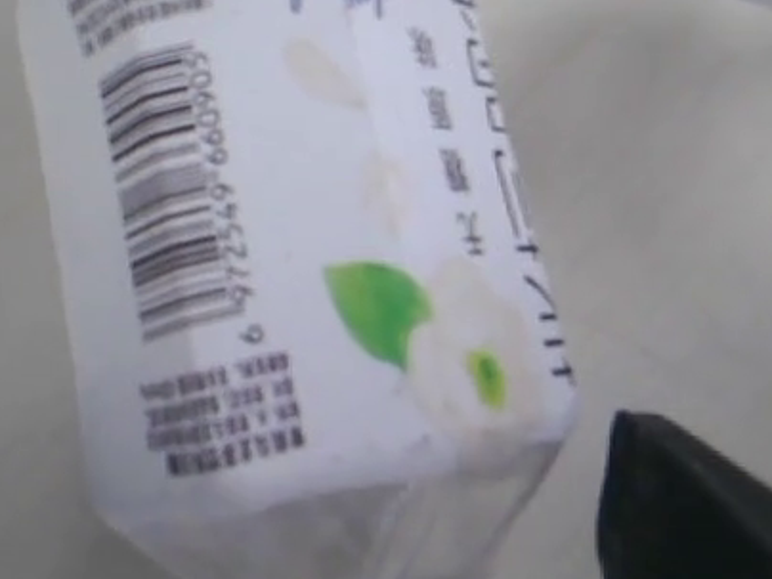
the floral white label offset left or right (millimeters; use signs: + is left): +1
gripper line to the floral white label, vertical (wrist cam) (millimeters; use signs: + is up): +39
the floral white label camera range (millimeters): 102
